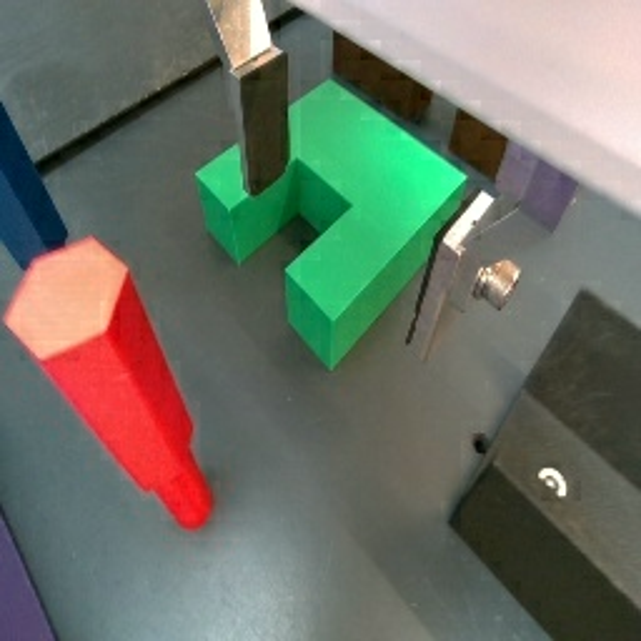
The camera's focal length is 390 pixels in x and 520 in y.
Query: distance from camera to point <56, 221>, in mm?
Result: 153 mm
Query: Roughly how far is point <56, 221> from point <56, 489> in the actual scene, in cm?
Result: 8.1 cm
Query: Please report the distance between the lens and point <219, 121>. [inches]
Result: 10.8 in
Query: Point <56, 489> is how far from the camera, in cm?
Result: 15.9 cm
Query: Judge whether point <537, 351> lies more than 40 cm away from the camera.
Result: No
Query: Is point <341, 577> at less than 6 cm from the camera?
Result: No
